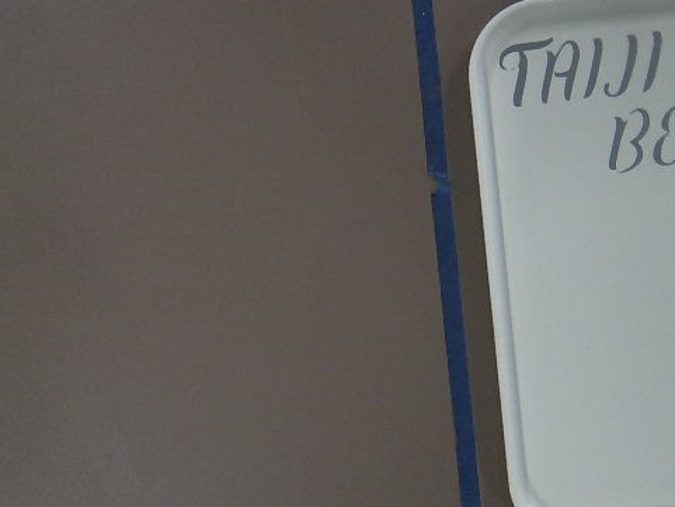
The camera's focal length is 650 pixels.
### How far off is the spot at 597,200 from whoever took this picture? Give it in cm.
32.5 centimetres

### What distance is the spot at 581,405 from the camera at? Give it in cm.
33.0 centimetres

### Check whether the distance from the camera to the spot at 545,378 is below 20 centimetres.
no

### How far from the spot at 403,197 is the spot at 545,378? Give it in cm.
11.5 centimetres

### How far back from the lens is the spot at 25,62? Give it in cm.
33.3 centimetres

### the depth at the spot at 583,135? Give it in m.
0.324 metres

